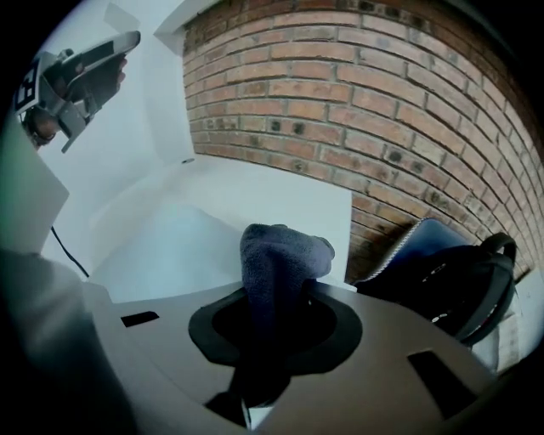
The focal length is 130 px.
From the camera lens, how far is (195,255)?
7.63 inches

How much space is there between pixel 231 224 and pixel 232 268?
0.095 metres

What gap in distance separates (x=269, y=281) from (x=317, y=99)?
1.390ft

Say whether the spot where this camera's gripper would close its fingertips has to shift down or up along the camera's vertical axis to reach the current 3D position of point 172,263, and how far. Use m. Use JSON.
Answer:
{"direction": "down", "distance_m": 0.027}

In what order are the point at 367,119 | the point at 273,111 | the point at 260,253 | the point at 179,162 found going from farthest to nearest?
the point at 179,162 → the point at 273,111 → the point at 367,119 → the point at 260,253

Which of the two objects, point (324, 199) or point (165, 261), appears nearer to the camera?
point (165, 261)

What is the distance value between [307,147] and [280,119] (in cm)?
12.4

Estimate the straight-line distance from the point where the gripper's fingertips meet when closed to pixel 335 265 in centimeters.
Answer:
14.3

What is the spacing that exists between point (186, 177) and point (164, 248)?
307 mm

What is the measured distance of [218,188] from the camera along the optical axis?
35.1 cm

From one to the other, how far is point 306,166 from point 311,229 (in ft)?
0.817

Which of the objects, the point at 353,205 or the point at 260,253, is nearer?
the point at 260,253

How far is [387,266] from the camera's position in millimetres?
270

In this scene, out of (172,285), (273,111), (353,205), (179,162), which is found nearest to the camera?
(172,285)

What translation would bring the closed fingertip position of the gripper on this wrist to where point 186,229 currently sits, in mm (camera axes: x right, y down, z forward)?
(-175, -26, 127)

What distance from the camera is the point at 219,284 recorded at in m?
0.164

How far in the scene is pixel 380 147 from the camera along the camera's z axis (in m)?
0.265

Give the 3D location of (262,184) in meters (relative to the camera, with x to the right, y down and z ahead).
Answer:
(-0.038, -0.095, 0.372)

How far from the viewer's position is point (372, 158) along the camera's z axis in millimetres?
293

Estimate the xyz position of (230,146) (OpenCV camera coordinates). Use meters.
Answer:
(-0.188, -0.298, 0.489)

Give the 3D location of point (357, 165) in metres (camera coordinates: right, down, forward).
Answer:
(0.242, -0.153, 0.327)

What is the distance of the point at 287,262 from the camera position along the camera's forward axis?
85 millimetres

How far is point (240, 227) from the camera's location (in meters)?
0.247

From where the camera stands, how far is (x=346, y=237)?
0.242 metres

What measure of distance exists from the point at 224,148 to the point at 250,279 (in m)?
0.587

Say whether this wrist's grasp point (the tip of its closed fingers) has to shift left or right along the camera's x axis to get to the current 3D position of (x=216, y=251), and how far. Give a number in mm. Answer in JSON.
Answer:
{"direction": "left", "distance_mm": 93}

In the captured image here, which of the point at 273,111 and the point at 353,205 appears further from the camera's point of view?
the point at 353,205
